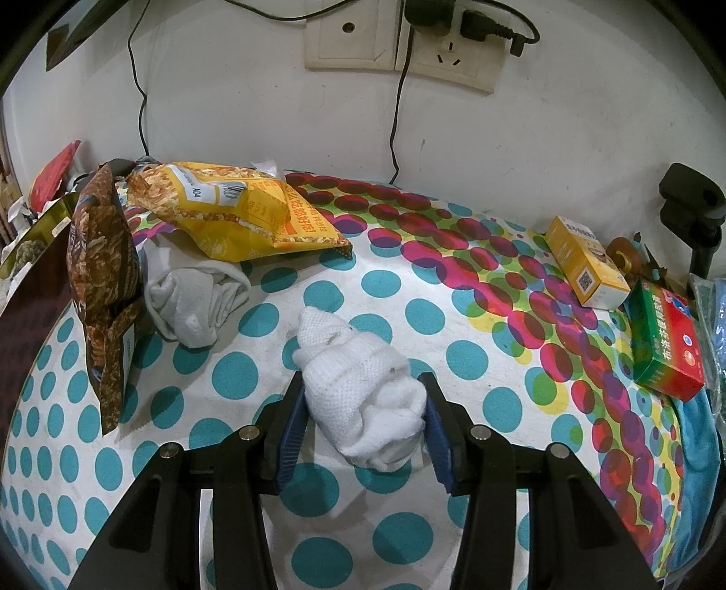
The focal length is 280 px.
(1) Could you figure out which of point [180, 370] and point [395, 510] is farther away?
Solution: The more distant is point [180, 370].
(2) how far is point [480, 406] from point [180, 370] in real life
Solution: I get 13.6 cm.
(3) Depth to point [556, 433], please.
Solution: Approximately 9.8 cm.
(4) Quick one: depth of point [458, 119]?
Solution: Roughly 16.3 cm.
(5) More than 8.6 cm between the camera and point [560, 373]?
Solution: yep
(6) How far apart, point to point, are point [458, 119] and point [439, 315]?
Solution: Looks like 14.8 cm.
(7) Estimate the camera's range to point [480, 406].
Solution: Around 10.8 cm.
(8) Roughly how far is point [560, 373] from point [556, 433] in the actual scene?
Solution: I get 3.6 cm.
